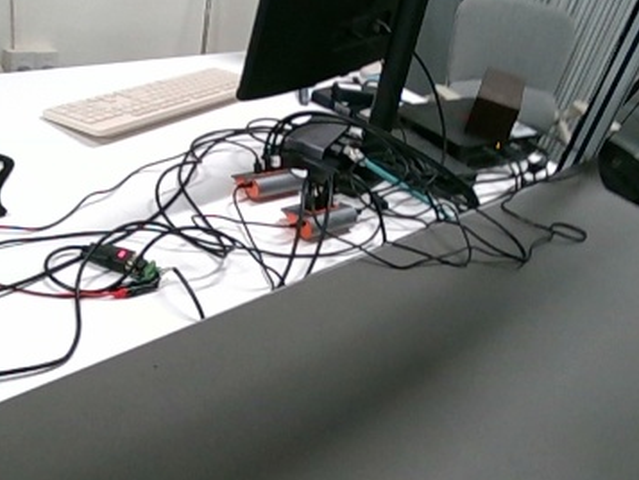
Q1. What distance is the point at <367, 276> from the camera at, in inches?
A1. 35.3 inches.

Q2. What distance is the point at <264, 203> from the camera at, in inches?
A2. 39.4 inches.

Q3. What distance is the point at <210, 102> from the camera at, in inches?
A3. 49.8 inches.

Q4. What distance is the point at <138, 452> from the camera at, in inches?
A4. 22.5 inches.

